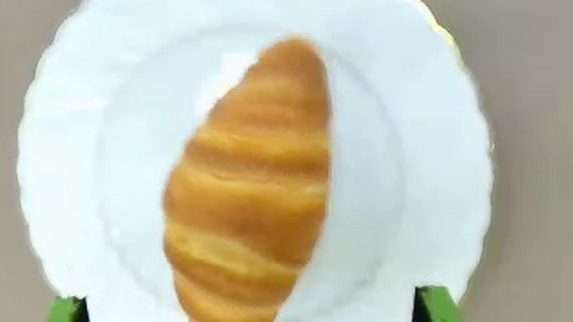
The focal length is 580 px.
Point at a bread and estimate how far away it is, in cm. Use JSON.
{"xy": [248, 182], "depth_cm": 22.2}
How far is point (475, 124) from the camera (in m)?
0.228
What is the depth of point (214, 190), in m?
0.225
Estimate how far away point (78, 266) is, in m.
0.285
